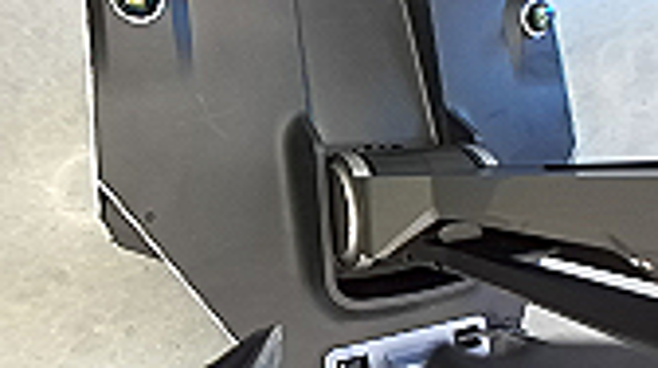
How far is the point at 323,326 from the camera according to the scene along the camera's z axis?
1.295 ft

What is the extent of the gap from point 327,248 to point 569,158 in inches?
16.72

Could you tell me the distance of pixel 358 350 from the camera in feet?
1.32

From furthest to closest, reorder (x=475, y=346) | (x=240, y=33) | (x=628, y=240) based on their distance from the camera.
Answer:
(x=475, y=346) → (x=240, y=33) → (x=628, y=240)

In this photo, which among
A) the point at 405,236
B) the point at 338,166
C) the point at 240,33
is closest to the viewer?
the point at 405,236

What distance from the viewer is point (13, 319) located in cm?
59.0

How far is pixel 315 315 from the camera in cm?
39.3

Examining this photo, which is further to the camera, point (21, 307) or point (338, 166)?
point (21, 307)

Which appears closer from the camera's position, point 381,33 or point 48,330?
point 381,33

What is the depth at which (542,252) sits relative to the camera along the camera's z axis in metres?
0.26

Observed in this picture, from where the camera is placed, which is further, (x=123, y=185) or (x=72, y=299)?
(x=72, y=299)

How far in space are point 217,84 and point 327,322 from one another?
0.960 ft

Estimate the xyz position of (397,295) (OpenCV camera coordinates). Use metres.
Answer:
(0.078, 0.127, 0.405)

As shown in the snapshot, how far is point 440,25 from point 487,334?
0.42 m

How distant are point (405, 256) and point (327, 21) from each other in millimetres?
345

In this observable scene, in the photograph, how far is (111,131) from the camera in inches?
14.22

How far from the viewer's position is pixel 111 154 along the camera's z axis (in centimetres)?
36.0

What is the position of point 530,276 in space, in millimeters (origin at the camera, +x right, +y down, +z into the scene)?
(117, 53, 205)

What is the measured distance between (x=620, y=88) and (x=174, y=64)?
3.982 feet

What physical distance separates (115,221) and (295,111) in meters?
0.22

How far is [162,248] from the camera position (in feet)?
1.18

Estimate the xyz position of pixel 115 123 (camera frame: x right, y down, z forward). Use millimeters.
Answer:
(-218, -62, 363)

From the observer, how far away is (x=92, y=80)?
35.5cm
